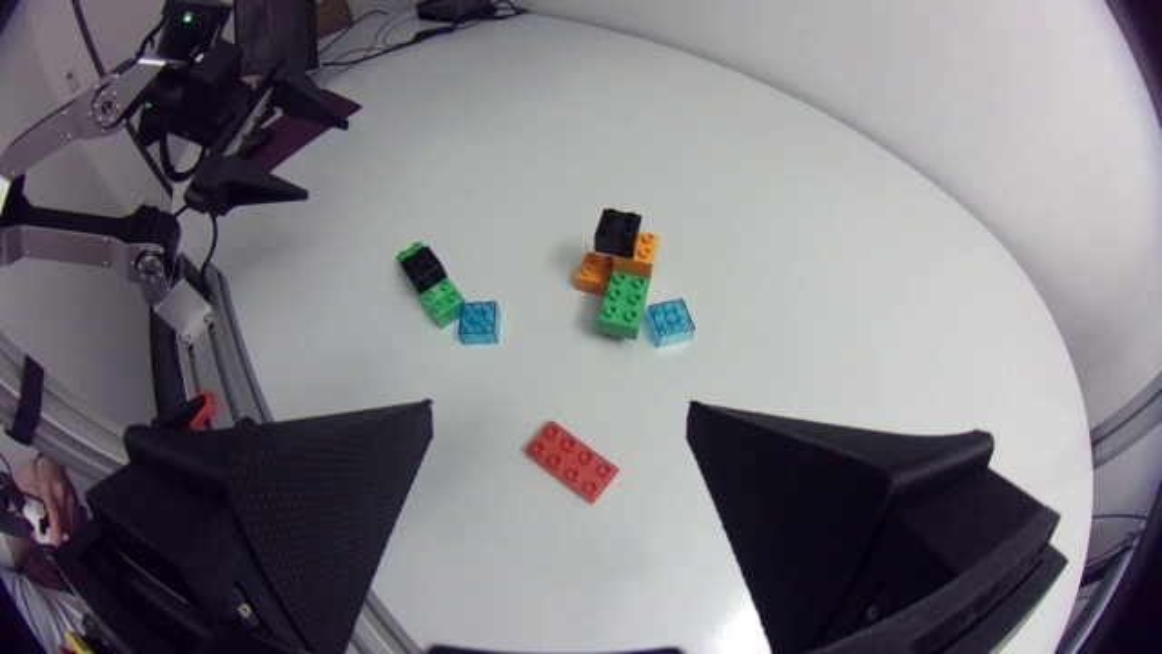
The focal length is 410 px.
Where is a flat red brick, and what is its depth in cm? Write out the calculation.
Pixel: (572, 460)
Edges: (557, 479), (584, 444)
Size in pixels = √((584 − 557)² + (479 − 444)²) = 44 px
Actual size ≈ 3.2 cm
Depth = focal length × actual size ÷ size in pixels = 410 × 3.2 ÷ 44 = 29.8 cm
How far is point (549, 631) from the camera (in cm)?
21.8
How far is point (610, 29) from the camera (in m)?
0.77
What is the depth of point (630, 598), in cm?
22.9
